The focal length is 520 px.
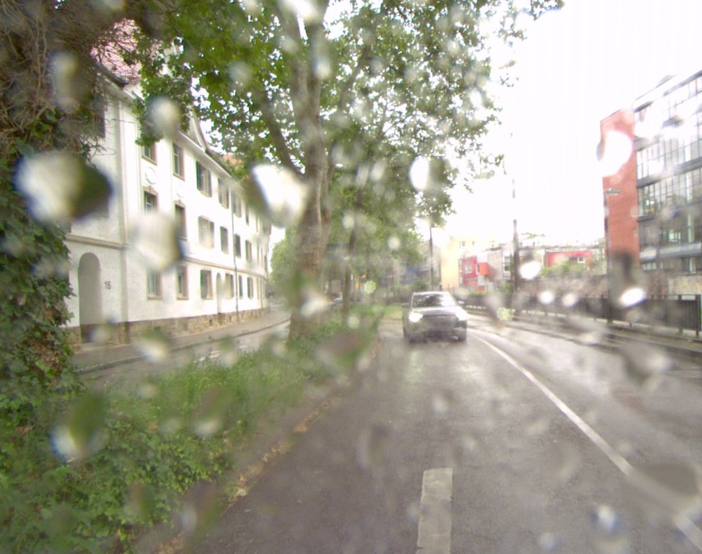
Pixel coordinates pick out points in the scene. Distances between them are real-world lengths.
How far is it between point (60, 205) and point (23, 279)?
62cm

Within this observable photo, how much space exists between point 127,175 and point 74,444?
2061cm

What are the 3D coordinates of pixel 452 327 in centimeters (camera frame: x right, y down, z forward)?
(332, 161, 1608)

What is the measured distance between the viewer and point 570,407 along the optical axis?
6.76 meters

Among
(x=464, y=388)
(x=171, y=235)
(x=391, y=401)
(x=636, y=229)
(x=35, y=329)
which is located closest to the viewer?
(x=35, y=329)

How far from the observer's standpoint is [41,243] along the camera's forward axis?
3.96m

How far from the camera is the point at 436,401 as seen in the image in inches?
301

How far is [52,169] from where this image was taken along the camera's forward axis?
4.06 metres

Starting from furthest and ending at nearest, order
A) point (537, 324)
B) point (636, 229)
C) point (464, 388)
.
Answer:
point (636, 229)
point (537, 324)
point (464, 388)

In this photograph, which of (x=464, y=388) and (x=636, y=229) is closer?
(x=464, y=388)

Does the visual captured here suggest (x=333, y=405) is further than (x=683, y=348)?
No

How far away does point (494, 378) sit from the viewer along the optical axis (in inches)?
371

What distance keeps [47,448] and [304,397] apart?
13.5ft

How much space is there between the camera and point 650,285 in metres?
29.2

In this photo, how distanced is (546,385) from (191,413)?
5581 millimetres

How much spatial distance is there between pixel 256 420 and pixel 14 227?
2.67 meters

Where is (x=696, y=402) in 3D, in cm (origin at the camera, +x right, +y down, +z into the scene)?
(483, 175, 643)

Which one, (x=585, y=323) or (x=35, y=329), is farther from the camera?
(x=585, y=323)

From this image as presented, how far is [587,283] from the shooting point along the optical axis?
38368 millimetres

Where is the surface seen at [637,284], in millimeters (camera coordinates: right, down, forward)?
(18589, 475, 30760)

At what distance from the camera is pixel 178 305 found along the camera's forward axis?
2667 centimetres

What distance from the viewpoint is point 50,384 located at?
388cm

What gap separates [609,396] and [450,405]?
8.14ft
